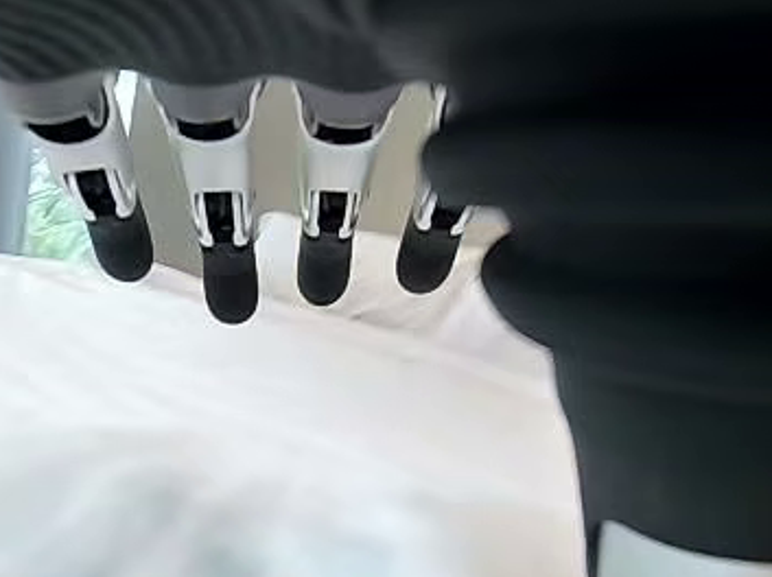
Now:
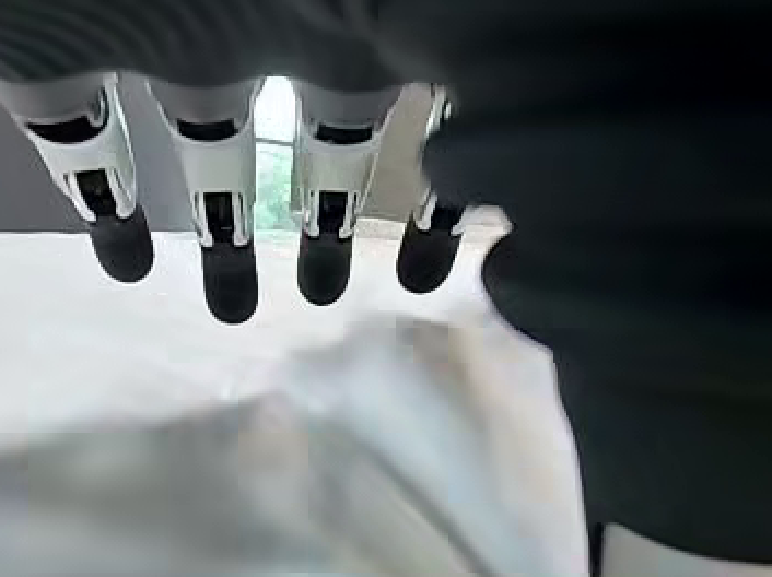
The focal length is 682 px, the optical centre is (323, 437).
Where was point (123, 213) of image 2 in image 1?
on the gripper
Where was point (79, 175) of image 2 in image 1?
on the gripper
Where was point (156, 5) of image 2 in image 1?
on the gripper
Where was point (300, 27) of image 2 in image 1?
on the gripper
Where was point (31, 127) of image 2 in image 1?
on the gripper
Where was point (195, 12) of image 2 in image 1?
on the gripper
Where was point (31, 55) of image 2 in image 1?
on the gripper
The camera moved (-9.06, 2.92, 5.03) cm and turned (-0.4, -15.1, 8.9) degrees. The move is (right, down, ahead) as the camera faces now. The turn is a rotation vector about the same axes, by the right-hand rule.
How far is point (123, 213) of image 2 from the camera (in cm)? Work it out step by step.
In image 1: it moves with the camera, so can't triangulate
Estimated depth ≈ 15.3 cm
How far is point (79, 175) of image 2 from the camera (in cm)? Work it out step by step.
In image 1: it moves with the camera, so can't triangulate
Estimated depth ≈ 14.4 cm
